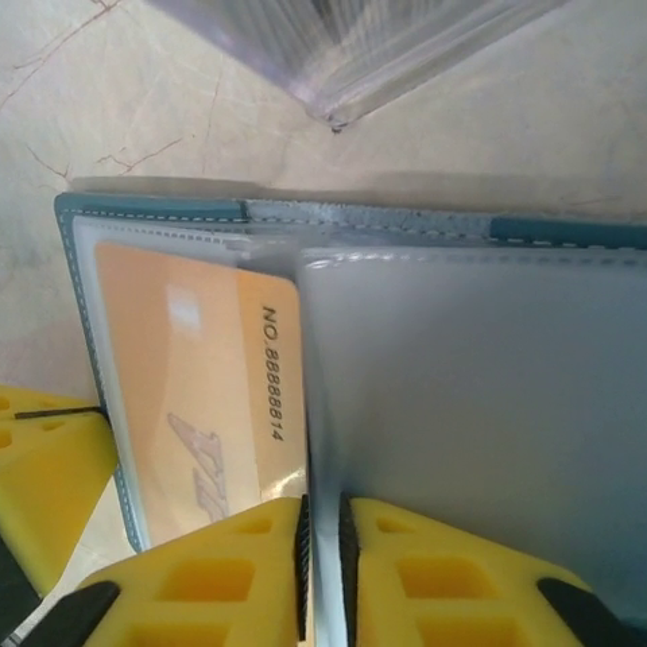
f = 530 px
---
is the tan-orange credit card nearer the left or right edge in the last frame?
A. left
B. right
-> A
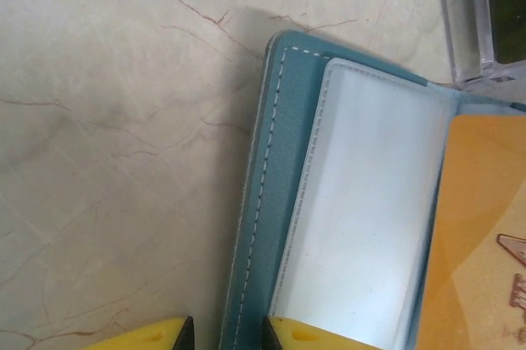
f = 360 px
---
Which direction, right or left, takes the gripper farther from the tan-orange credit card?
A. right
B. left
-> B
